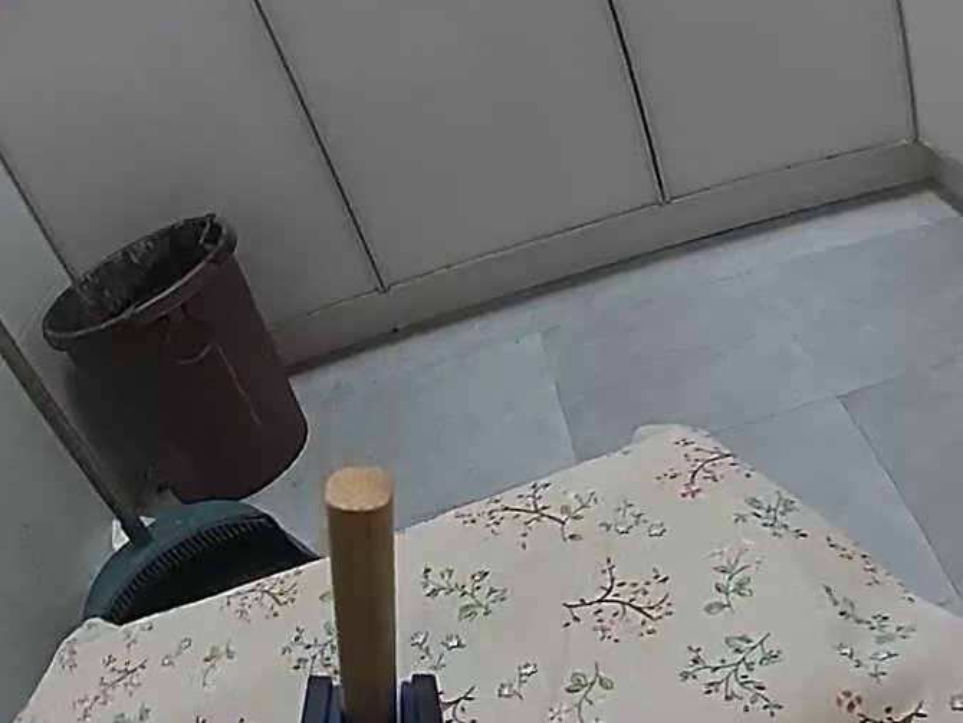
Operator: Along the camera's depth axis, is the dark waste bin at <176, 360> farther or closer than the floral cloth at <727, 709>?
Robot: Farther.
Operator: Taking the floral cloth at <727, 709> as the reference point, is the dark waste bin at <176, 360> to the right or to the left in the picture?
Robot: Left.
Operator: On the screen, to get to the dark waste bin at <176, 360>, which vertical direction does the floral cloth at <727, 709> need to take?
Robot: Up.
